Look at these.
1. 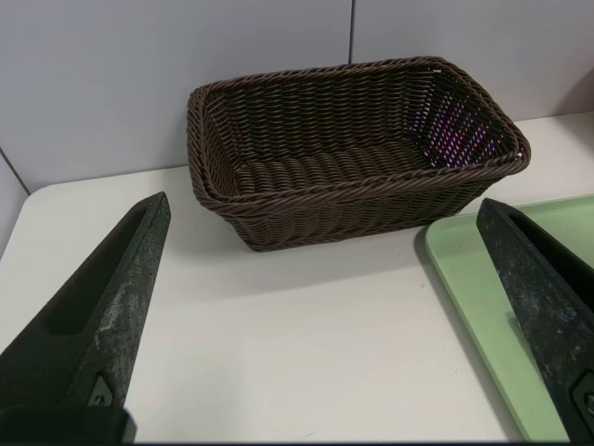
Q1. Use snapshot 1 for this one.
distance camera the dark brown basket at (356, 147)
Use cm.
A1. About 51.5cm.

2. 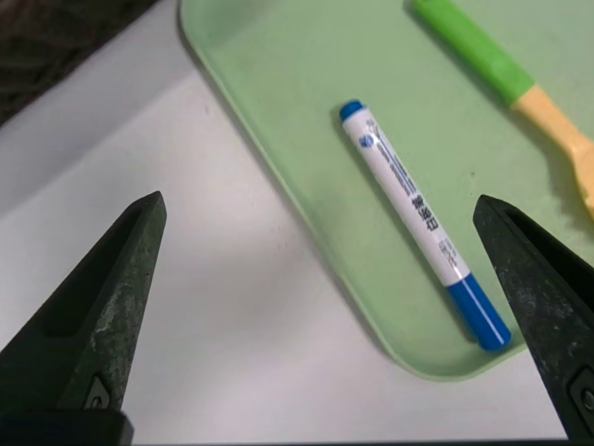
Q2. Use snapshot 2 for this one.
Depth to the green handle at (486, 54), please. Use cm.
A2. About 20.7cm.

